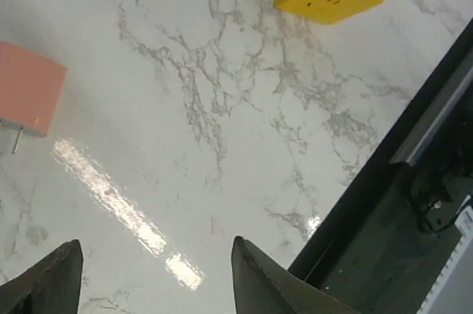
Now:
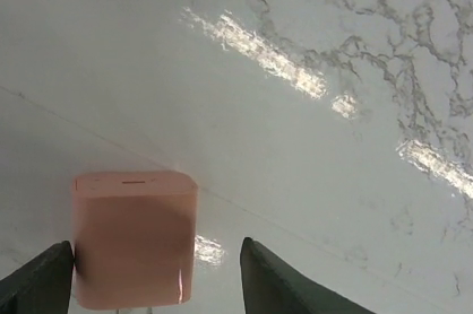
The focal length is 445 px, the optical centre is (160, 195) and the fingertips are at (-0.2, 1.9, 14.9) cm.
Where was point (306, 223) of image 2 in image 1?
[125, 142]
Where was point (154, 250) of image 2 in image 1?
[36, 91]
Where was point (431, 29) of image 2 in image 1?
[204, 62]
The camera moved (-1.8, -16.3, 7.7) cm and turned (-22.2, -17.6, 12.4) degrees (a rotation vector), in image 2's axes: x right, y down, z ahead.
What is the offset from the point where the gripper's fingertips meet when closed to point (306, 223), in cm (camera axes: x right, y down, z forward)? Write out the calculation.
In image 1: (125, 142)
Lens distortion: small
Corrected for the turn = (125, 142) rotated by (22.2, 17.6, -12.4) degrees = (235, -60)
Shift in y = -60 - 223 = -283 px
Pixels from centre = -60 - 195 = -255 px
Depth = (focal length * move down - pixels from centre * move ahead) / shift = (445 * (-16.3) - (-255) * 7.7) / (-283) = (-7253.5 - (-1963.5)) / (-283) = -5290 / (-283) = 18.7 cm
Right of the camera = (x - centre x) * depth / focal length = (306 - 160) * 18.7 / 445 = 6.1 cm
Down from the camera = (y - centre y) * depth / focal length = (223 - 195) * 18.7 / 445 = 1.2 cm
Offset = (right, down, depth) - fingertips = (6.1, 1.2, 18.7) - (-0.2, 1.9, 14.9) = (6.3, -0.7, 3.8) cm
Between the fingers? no
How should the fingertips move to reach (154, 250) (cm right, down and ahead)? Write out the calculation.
In image 1: (36, 91)
Lens distortion: small
Corrected for the turn = (36, 91) rotated by (22.2, 17.6, -12.4) degrees = (125, -89)
Shift in y = -89 - 250 = -339 px
Pixels from centre = -89 - 195 = -284 px
Depth = (focal length * move down - pixels from centre * move ahead) / shift = (445 * (-16.3) - (-284) * 7.7) / (-339) = (-7253.5 - (-2186.8)) / (-339) = -5066.7 / (-339) = 14.9 cm
Right of the camera = (x - centre x) * depth / focal length = (154 - 160) * 14.9 / 445 = -0.2 cm
Down from the camera = (y - centre y) * depth / focal length = (250 - 195) * 14.9 / 445 = 1.8 cm
Offset = (right, down, depth) - fingertips = (-0.2, 1.8, 14.9) - (-0.2, 1.9, 14.9) = (0.0, -0.1, 0.0) cm
Between the fingers? yes
